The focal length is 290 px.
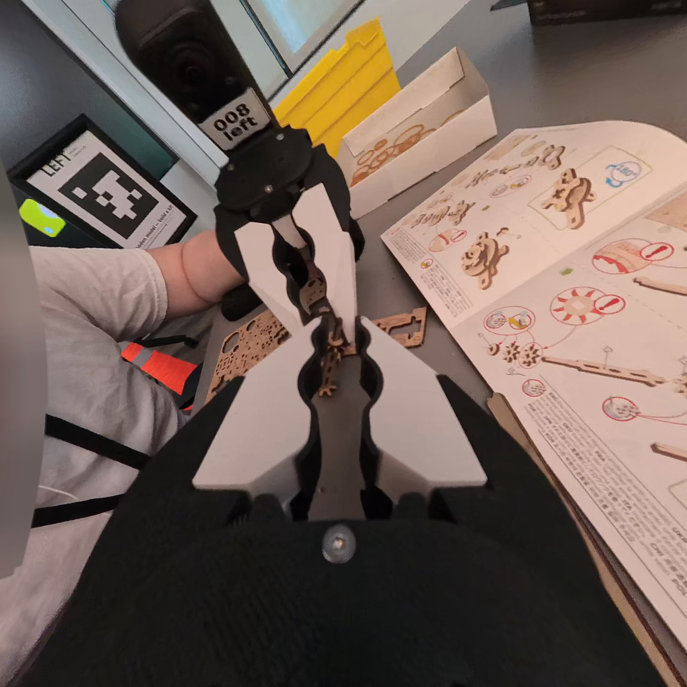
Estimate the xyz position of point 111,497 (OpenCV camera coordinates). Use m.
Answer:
(-0.220, 0.146, 0.273)

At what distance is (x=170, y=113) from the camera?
2166 mm

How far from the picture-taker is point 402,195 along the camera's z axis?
301 millimetres

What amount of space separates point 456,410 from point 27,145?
1678 millimetres

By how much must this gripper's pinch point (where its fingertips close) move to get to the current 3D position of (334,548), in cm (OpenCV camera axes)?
(0.0, 5.1, -10.1)

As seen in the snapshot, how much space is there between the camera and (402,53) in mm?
2152

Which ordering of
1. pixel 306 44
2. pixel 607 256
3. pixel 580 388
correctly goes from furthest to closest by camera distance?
1. pixel 306 44
2. pixel 607 256
3. pixel 580 388

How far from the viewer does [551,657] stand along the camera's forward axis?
3.9 cm

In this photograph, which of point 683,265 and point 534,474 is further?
point 683,265

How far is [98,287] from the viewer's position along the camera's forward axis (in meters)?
0.346

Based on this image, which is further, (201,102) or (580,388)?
(201,102)

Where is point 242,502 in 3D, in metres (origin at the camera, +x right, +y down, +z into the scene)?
(-0.022, 0.034, 0.062)

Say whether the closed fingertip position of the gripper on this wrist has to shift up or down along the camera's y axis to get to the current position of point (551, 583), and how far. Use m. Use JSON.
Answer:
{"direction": "down", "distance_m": 0.054}

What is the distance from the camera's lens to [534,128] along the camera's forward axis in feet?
0.761

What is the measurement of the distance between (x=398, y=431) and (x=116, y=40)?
311.8 cm

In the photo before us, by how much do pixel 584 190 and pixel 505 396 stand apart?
0.406 feet

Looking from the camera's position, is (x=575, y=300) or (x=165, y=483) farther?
(x=575, y=300)

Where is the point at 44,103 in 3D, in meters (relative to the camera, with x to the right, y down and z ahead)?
(-1.026, -0.824, 0.990)

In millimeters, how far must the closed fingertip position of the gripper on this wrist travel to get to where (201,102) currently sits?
143

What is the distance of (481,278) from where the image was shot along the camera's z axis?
174 mm

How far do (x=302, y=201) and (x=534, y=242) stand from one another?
0.456 feet

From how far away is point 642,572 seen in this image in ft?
0.293

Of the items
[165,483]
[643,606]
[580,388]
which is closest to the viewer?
[165,483]

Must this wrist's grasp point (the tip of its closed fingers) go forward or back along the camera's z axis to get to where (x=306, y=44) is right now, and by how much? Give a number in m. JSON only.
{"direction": "forward", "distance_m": 1.944}

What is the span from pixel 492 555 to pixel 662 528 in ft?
0.295

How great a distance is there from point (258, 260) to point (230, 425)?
0.127 m

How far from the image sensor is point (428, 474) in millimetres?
65
